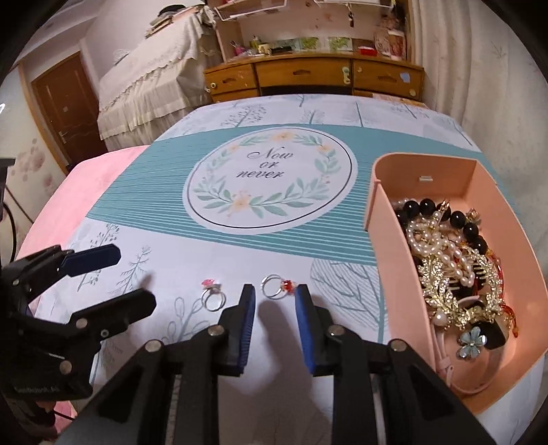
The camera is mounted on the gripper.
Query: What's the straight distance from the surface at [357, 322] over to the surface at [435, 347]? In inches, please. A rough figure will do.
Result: 2 in
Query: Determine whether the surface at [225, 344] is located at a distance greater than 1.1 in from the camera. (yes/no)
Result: yes
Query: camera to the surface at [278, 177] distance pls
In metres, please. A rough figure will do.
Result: 0.21 m
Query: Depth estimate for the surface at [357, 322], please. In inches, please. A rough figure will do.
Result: 4 in
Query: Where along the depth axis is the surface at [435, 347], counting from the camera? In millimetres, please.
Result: 86 mm
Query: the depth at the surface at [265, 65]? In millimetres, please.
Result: 805 mm
